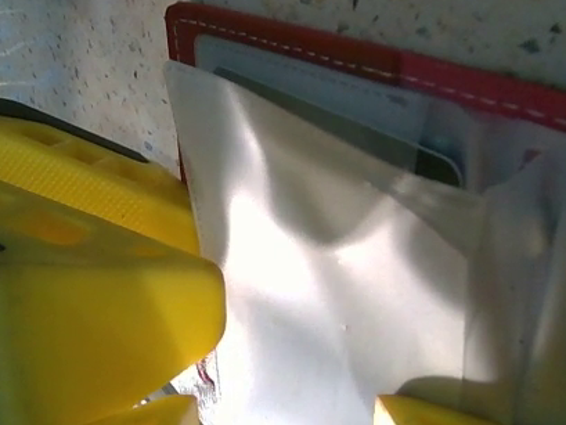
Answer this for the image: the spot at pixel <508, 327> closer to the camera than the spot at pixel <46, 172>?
Yes.

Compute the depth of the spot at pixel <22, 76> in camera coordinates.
23.2cm.

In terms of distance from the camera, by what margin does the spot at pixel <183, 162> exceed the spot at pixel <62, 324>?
4.2cm.

